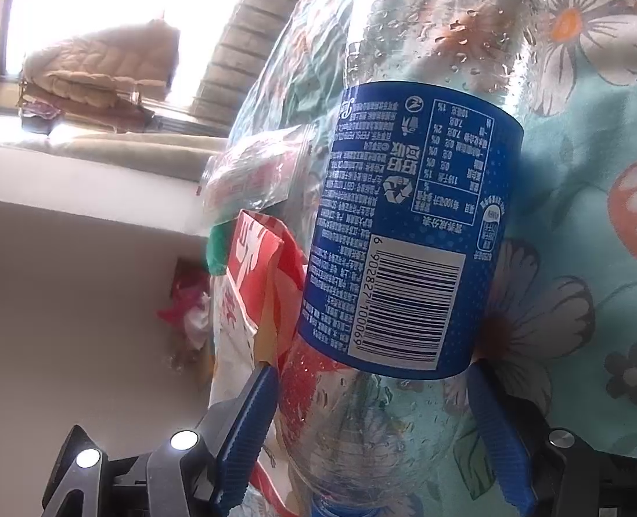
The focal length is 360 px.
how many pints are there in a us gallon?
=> there are 8 pints in a us gallon.
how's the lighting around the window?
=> the window area is very bright and washed out.
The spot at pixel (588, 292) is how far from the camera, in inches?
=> 2.9
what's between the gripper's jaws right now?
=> a clear plastic bottle
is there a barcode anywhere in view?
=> yes, there's a black and white barcode printed on a label.
